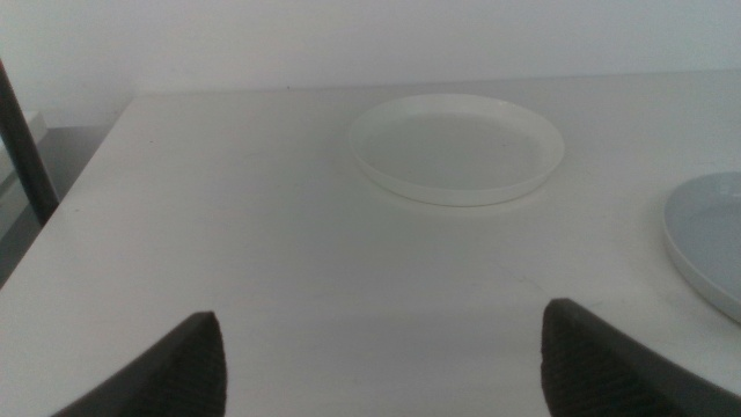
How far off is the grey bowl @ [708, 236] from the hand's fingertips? 336 millimeters.
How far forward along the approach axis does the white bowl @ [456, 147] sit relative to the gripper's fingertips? Close to 368 millimeters.
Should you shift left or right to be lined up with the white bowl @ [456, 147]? Easy: right.
